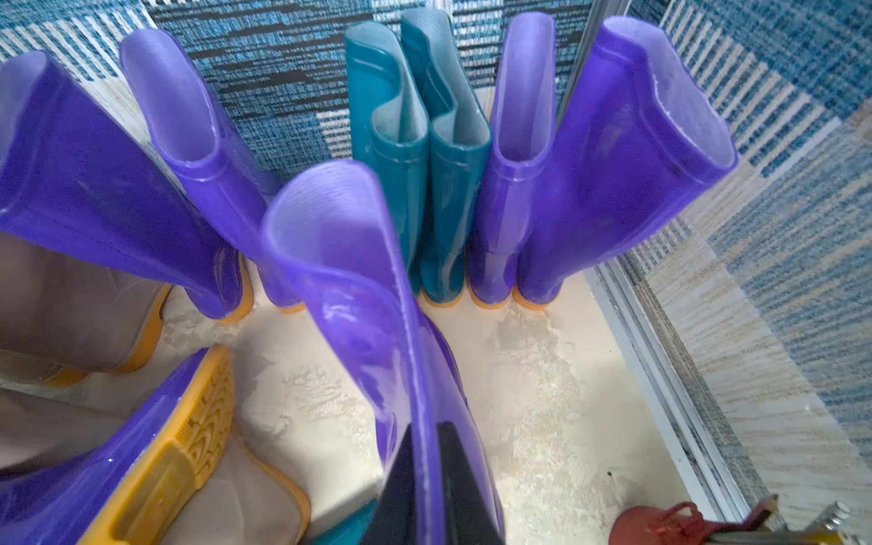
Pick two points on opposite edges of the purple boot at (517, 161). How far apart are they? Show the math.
Actual size ≈ 3.3 cm
Endpoints: (490, 156), (544, 166)
Apparent size = √((544 − 490)² + (166 − 156)²) = 55 px
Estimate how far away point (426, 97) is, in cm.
22.8
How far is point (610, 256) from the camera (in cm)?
27.7
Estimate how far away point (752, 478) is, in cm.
34.7
